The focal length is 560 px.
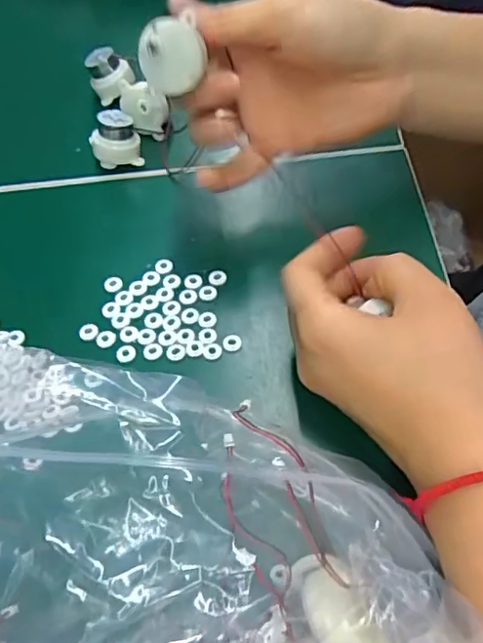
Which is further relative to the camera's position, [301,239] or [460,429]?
[301,239]

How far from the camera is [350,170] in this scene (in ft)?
1.27

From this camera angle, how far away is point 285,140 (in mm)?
326

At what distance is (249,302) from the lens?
335 mm

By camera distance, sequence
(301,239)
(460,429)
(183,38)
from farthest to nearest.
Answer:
(301,239) → (183,38) → (460,429)

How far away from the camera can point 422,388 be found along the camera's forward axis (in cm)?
22.0

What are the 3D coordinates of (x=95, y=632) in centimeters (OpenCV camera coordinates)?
(-4.2, 9.0, 15.5)

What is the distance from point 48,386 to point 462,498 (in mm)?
215

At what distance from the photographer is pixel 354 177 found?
387 millimetres

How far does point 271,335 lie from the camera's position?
321mm

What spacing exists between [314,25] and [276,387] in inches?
7.06

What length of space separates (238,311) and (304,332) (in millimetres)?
87

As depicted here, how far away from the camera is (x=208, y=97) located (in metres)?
0.30

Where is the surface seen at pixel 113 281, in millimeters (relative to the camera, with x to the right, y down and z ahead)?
(-76, -21, 346)

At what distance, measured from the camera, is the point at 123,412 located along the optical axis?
0.18 meters

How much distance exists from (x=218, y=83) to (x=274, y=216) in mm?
107

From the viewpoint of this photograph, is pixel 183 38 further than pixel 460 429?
Yes

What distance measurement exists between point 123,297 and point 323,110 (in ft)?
0.51

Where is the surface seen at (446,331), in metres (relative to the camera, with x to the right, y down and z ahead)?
(0.085, 0.006, 0.228)

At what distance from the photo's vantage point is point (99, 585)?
0.512 feet

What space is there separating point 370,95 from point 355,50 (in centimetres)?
2.4

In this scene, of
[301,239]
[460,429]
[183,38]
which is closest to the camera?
[460,429]
